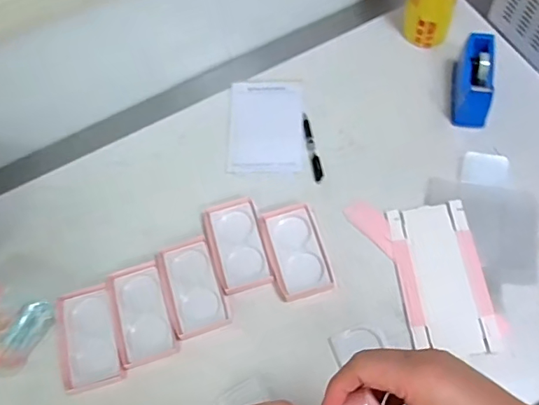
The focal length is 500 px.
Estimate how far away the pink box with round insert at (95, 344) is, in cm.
72.3
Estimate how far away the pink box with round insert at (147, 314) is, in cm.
74.5
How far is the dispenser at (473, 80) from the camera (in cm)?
85.5
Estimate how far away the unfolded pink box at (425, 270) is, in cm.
75.7
